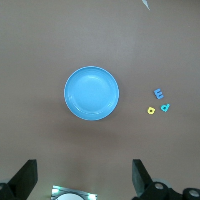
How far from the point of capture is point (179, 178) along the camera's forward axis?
67.4 centimetres

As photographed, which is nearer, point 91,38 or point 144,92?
point 91,38

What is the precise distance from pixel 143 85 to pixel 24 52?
0.450 metres

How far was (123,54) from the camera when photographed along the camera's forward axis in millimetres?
582

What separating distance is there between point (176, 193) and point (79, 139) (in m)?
0.559

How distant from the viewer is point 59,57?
1.907ft

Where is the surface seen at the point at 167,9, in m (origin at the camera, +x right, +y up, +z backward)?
(0.232, 0.307, -0.555)

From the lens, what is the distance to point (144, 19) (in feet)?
1.840

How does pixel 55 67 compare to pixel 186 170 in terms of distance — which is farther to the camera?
pixel 186 170

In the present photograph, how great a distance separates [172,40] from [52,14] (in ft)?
1.401

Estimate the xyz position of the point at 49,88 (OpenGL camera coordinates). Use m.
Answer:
(-0.190, 0.043, -0.602)

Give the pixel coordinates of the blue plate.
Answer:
(91, 93)

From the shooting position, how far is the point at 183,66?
0.591m

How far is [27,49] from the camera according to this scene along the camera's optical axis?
57.6cm

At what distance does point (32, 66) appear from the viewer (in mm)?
587

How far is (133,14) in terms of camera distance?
1.829 feet

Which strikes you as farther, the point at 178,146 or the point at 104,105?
the point at 178,146

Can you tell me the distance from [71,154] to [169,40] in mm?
568
